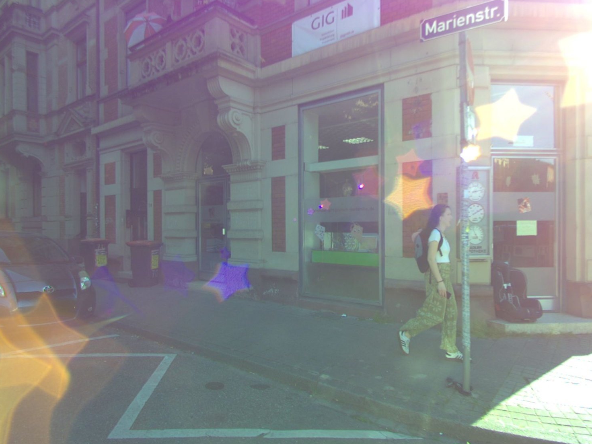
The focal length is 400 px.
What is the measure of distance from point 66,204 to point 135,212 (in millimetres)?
3852

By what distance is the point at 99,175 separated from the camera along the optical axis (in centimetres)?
1147

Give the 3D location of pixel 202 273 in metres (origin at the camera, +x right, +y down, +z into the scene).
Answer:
(-2.14, 1.15, 9.03)

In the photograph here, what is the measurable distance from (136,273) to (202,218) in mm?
1914

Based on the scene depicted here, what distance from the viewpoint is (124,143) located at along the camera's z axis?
34.6ft

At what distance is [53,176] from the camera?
1353 centimetres

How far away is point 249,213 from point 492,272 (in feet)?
13.8

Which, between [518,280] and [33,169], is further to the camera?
[33,169]

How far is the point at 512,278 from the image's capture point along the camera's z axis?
560cm

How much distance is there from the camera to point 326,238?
6.92 m

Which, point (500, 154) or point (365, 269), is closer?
point (500, 154)

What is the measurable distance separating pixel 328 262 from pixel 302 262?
0.45m

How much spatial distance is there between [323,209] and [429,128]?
213cm

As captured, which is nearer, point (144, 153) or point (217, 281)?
point (217, 281)

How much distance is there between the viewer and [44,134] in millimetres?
13861

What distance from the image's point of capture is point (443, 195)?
5.59 m

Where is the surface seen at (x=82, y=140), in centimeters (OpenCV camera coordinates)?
(-677, -250, 1232)

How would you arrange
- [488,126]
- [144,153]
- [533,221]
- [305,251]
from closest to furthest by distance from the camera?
1. [488,126]
2. [533,221]
3. [305,251]
4. [144,153]

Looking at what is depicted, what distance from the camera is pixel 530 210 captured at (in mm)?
5803

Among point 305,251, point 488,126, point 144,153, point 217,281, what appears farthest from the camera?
point 144,153

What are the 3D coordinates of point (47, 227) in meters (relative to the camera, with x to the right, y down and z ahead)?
(-8.90, 0.19, 13.87)

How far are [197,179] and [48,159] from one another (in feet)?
27.1

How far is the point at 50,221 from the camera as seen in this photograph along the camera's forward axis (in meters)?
13.6
